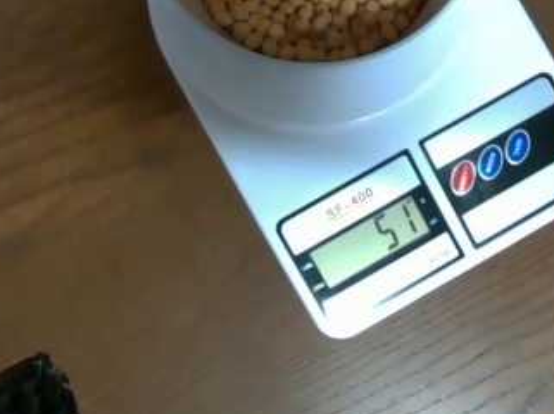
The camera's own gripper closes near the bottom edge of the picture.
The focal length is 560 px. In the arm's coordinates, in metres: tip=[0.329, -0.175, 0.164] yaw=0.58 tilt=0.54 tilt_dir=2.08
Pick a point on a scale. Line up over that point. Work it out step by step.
Scale: pixel (504, 59)
Going straight down, the gripper lands at: (317, 304)
Error right in the image: about 0.082 m
Error up in the image: about 0.111 m
Image right, in the arm's axes = (cos(yaw), sin(yaw)) = (cos(0.58), sin(0.58)) = (0.836, 0.548)
Image up, in the arm's axes = (-sin(yaw), cos(yaw)) = (-0.548, 0.836)
Move = error right * image right + error up * image up = 0.082 * (0.836, 0.548) + 0.111 * (-0.548, 0.836) = (0.008, 0.138) m
Goal = tip + move = (0.329, -0.175) + (0.008, 0.138) = (0.337, -0.037) m
Length of the move = sqrt(0.008^2 + 0.138^2) = 0.138 m
Lined up before moving (within 0.02 m)? 0.138 >= 0.02, so no
